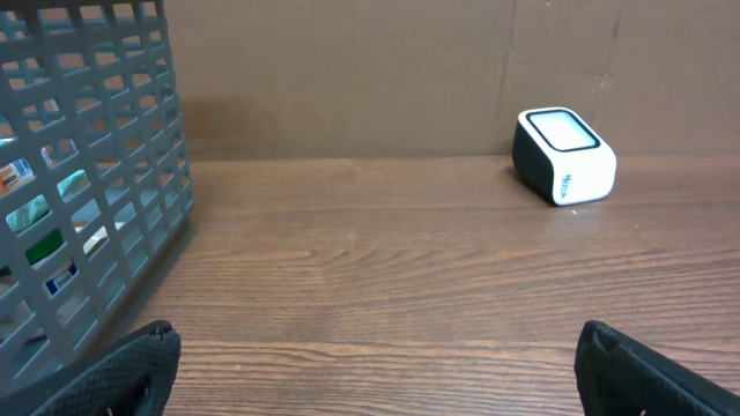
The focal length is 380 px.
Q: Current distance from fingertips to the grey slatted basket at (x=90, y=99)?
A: I'd put it at 26.9 cm.
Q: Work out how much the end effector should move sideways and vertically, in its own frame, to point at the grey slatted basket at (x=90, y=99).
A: The gripper should go 19.0 cm to the left and 2.8 cm up.
